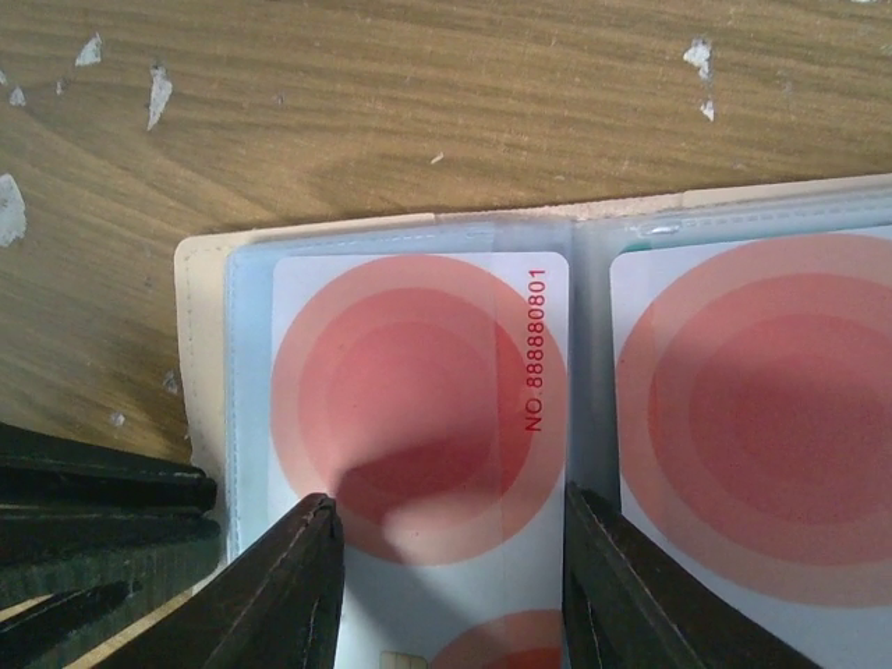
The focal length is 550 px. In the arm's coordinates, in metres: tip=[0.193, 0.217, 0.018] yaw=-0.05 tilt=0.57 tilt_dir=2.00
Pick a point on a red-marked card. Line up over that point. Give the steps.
Red-marked card: at (420, 365)
Where the gripper would land: (450, 524)
Offset right in the picture ≈ -0.004 m
Offset up in the picture ≈ 0.028 m
Picture right, in the arm's axes = (cos(yaw), sin(yaw)) = (cos(-0.05), sin(-0.05)) = (0.999, -0.050)
Picture up, in the arm's axes = (-sin(yaw), cos(yaw)) = (0.050, 0.999)
Move = offset right × picture right + offset up × picture up = -0.004 × (0.999, -0.050) + 0.028 × (0.050, 0.999) = (-0.003, 0.028) m
New position = tip + move = (0.193, 0.217) + (-0.003, 0.028) = (0.190, 0.245) m
Distance to move = √((-0.003)² + 0.028²) = 0.028 m
Already lined up (within 0.02 m)? 0.028 ≥ 0.02, so no
